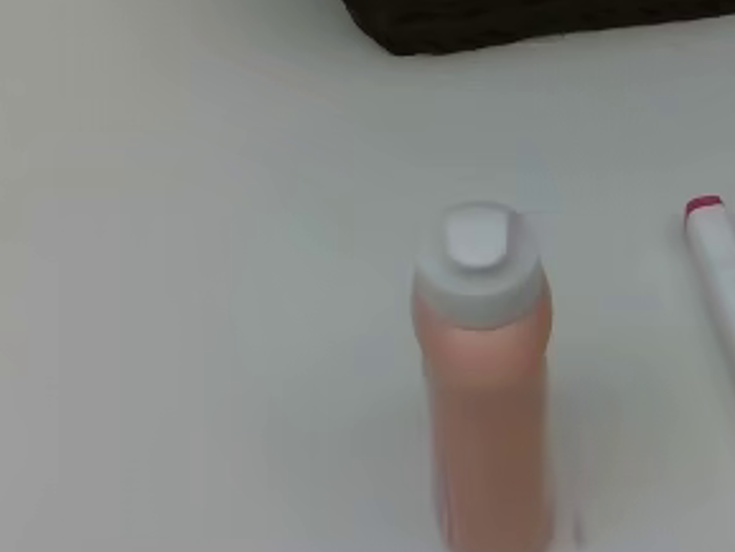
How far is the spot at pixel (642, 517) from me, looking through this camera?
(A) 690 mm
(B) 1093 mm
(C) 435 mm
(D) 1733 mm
C
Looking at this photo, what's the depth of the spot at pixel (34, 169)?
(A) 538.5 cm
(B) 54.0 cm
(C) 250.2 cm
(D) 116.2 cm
B
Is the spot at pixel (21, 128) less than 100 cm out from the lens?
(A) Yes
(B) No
A
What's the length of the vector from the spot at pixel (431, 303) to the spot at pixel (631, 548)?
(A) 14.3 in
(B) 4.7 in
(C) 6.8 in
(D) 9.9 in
B
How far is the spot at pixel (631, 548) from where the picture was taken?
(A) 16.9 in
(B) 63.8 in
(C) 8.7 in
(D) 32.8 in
A
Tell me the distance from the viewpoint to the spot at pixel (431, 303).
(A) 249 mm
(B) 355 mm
B
